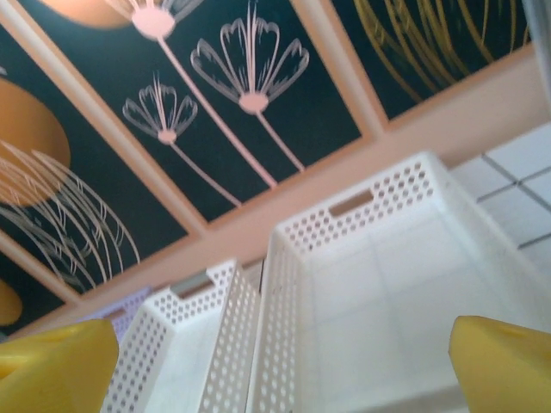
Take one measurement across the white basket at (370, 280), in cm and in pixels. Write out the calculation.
Real span: about 28.1 cm
Edges: (263, 283), (544, 283)
Apparent span = 544 - 263 = 281 px
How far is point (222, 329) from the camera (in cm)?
41.1
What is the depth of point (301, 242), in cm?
53.3
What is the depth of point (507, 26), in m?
0.45
